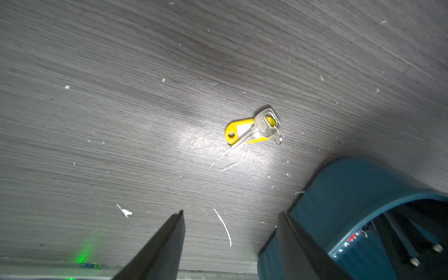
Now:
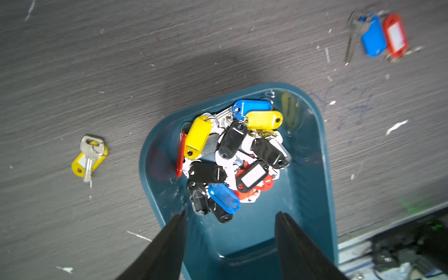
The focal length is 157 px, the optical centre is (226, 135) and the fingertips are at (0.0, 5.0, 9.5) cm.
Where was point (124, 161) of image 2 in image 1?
[272, 152]
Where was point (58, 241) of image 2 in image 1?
[141, 184]
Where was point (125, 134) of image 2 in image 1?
[298, 130]
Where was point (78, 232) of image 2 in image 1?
[170, 186]
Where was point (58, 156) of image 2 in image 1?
[223, 106]
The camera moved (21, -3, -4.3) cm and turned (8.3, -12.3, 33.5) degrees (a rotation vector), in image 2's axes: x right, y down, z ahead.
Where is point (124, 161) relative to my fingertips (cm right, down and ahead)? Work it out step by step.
Match in image 1: (272, 152)
Lens distortion: small
With the camera's turn undone = (272, 152) rotated by (-8.3, 12.3, -33.5) degrees = (320, 135)
Parallax in x = 320 - 124 = 196 px
Pixels from centre = 320 - 226 = 94 px
Depth = (focal length × move right - pixels from centre × move ahead) / parallax = (157 × 21 - 94 × (-4.3)) / 196 = (3297 - (-404.2)) / 196 = 3701.2 / 196 = 18.9 cm
Right of the camera ≈ -12.4 cm
Down from the camera ≈ 2.9 cm
From the fingertips = (right, down, depth) - fingertips = (-12.4, 2.9, 18.9) - (0.0, 5.0, 9.5) = (-12.4, -2.1, 9.4) cm
Between the fingers? no
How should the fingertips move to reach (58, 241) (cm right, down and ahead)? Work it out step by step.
Match in image 1: (141, 184)
Lens distortion: small
With the camera's turn undone = (141, 184) rotated by (-8.3, 12.3, -33.5) degrees = (221, 235)
Parallax in x = 221 - 58 = 163 px
Pixels from centre = 221 - 226 = -5 px
Depth = (focal length × move right - pixels from centre × move ahead) / parallax = (157 × 21 - (-5) × (-4.3)) / 163 = (3297 - 21.5) / 163 = 3275.5 / 163 = 20.1 cm
Right of the camera ≈ -21.6 cm
Down from the camera ≈ 12.8 cm
From the fingertips = (right, down, depth) - fingertips = (-21.6, 12.8, 20.1) - (0.0, 5.0, 9.5) = (-21.6, 7.8, 10.6) cm
Between the fingers? no
